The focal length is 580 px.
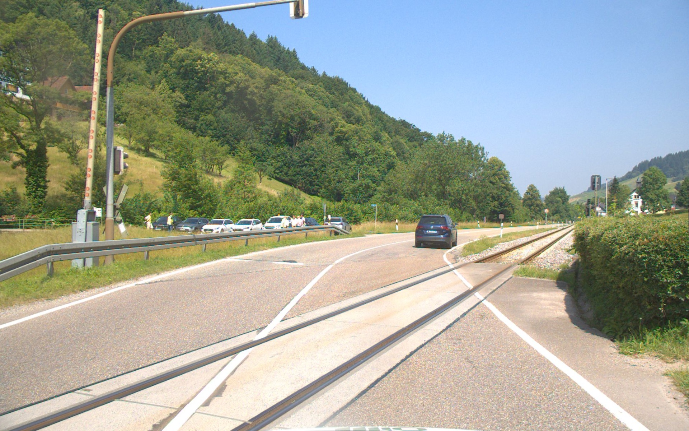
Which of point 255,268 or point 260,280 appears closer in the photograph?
point 260,280

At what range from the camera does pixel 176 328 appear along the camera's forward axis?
7388mm

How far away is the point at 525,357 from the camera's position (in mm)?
6073

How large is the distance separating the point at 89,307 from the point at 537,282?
9.32 metres

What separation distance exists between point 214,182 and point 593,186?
139ft

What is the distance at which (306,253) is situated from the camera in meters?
20.4

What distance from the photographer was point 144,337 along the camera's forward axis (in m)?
6.84

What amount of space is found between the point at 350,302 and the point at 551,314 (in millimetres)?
3173

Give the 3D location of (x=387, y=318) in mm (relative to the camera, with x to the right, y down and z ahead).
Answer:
(528, 1440, 8238)

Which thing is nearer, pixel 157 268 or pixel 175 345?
pixel 175 345

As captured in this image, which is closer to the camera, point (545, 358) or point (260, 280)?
point (545, 358)

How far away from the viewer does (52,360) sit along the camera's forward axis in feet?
18.9

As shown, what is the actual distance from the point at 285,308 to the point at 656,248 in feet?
17.0

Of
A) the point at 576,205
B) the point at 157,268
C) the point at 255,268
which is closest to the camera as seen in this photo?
the point at 157,268

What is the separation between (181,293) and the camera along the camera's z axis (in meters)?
10.0

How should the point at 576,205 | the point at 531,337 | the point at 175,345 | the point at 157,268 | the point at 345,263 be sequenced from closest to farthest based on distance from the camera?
the point at 175,345 < the point at 531,337 < the point at 157,268 < the point at 576,205 < the point at 345,263

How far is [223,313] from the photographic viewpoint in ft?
27.8

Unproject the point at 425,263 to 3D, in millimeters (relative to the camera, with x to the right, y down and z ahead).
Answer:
(2303, 1483, 17695)

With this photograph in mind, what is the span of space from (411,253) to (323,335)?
15.7m

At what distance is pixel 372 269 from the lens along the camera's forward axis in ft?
50.2

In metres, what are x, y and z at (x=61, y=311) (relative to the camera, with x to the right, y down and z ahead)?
(-4.09, 1.34, 8.19)

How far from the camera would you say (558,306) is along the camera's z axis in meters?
9.68

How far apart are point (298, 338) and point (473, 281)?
6913 millimetres
